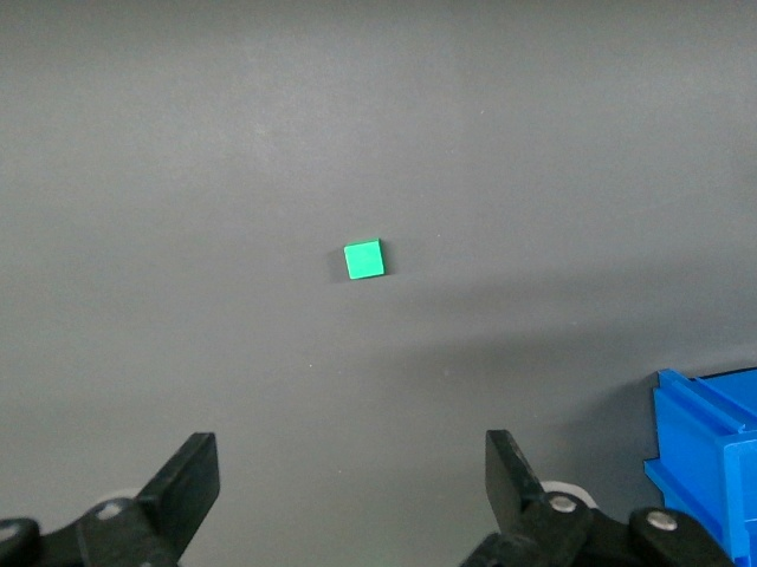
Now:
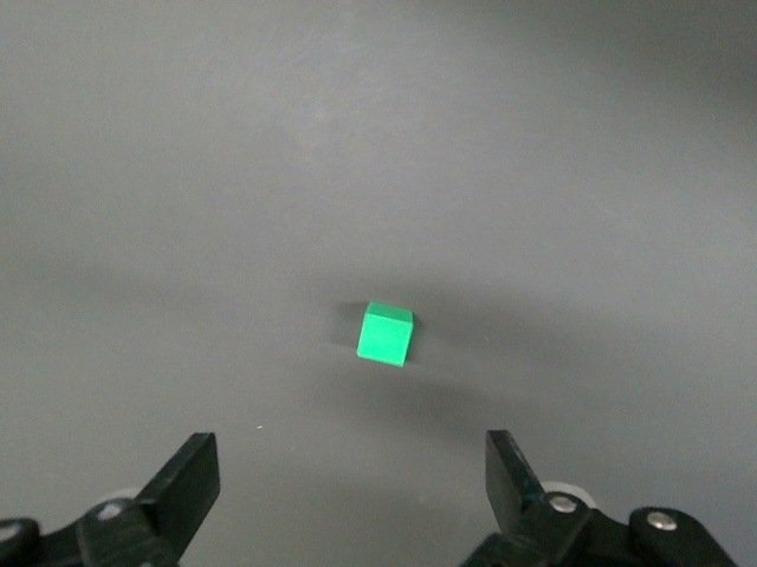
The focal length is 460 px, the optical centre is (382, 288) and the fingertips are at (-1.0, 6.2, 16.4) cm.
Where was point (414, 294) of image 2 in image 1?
[375, 225]
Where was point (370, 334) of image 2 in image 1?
[354, 261]
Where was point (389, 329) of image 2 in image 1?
[365, 252]
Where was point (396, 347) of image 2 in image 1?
[375, 262]
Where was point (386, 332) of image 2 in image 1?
[363, 255]
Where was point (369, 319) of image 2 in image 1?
[348, 251]
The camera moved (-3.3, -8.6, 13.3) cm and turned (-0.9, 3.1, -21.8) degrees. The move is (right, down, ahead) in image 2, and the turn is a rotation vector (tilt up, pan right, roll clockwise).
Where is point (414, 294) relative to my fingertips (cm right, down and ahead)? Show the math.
Match in image 1: (375, 225)
Lens distortion: small
With the camera's turn undone = (375, 225) rotated by (0.9, -3.1, 21.8) degrees = (376, 215)
Disparity in y = 215 - 294 = -79 px
Pixels from centre = 215 - 288 = -73 px
Depth = (focal length * move down - pixels from centre * move ahead) / disparity = (460 * (-8.6) - (-73) * 13.3) / (-79) = (-3956 - (-970.9)) / (-79) = -2985.1 / (-79) = 37.8 cm
Right of the camera = (x - centre x) * depth / focal length = (414 - 382) * 37.8 / 460 = 2.6 cm
Down from the camera = (y - centre y) * depth / focal length = (294 - 288) * 37.8 / 460 = 0.5 cm
From the fingertips = (right, down, depth) - fingertips = (2.6, 0.5, 37.8) - (-1.0, 6.2, 16.4) = (3.6, -5.7, 21.4) cm
Would the fingertips close on that exact spot? no
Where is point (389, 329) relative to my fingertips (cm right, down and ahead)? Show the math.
Match in image 1: (365, 252)
Lens distortion: small
With the camera's turn undone = (365, 252) rotated by (0.9, -3.1, 21.8) degrees = (357, 236)
Disparity in y = 236 - 329 = -93 px
Pixels from centre = 236 - 288 = -52 px
Depth = (focal length * move down - pixels from centre * move ahead) / disparity = (460 * (-8.6) - (-52) * 13.3) / (-93) = (-3956 - (-691.6)) / (-93) = -3264.4 / (-93) = 35.1 cm
Right of the camera = (x - centre x) * depth / focal length = (389 - 382) * 35.1 / 460 = 0.5 cm
Down from the camera = (y - centre y) * depth / focal length = (329 - 288) * 35.1 / 460 = 3.1 cm
From the fingertips = (right, down, depth) - fingertips = (0.5, 3.1, 35.1) - (-1.0, 6.2, 16.4) = (1.5, -3.1, 18.7) cm
Would the fingertips close on that exact spot? no
